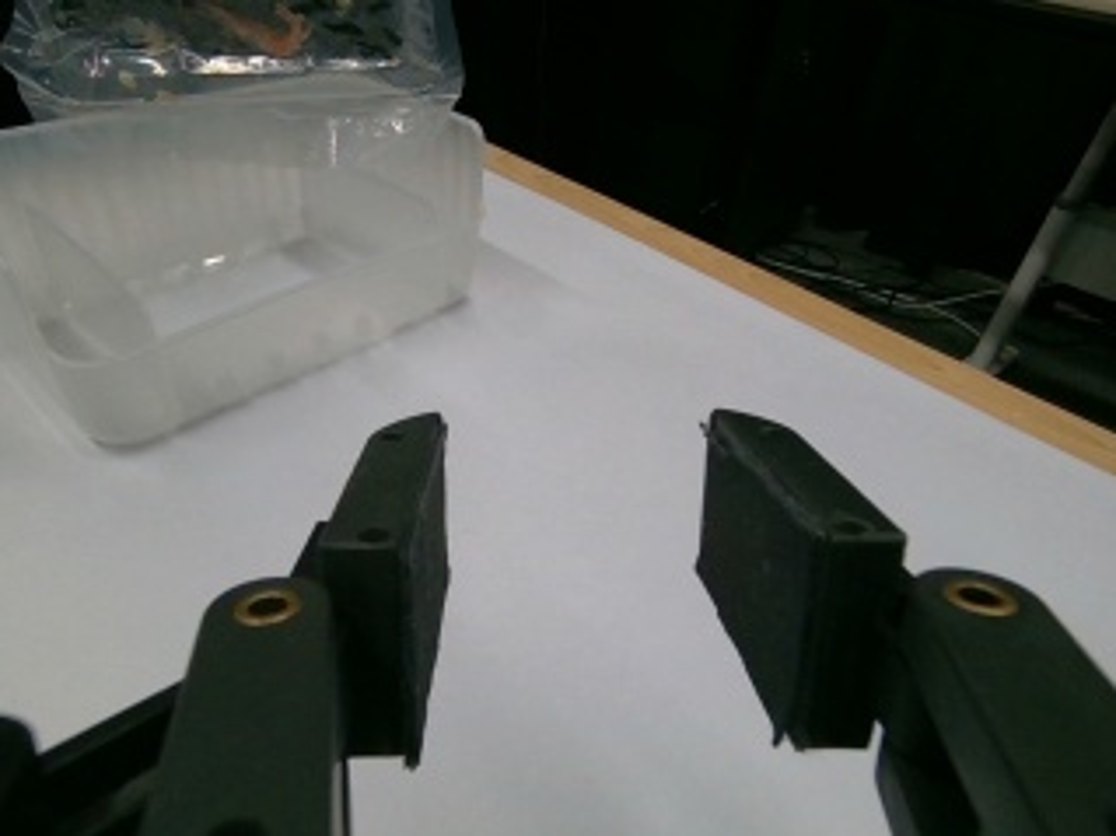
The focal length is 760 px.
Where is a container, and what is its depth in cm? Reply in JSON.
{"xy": [194, 264], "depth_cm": 43.2}
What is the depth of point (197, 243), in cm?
42.9
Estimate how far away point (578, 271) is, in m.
0.47
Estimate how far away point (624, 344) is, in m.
0.41
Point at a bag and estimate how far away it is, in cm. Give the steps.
Pixel: (229, 43)
Opposite edges: (1, 59), (460, 59)
Size in pixels = 460 − 1 = 459 px
Physical size ≈ 19.9 cm
Depth = focal length × physical size / size in pixels = 760 × 19.9 / 459 = 32.9 cm
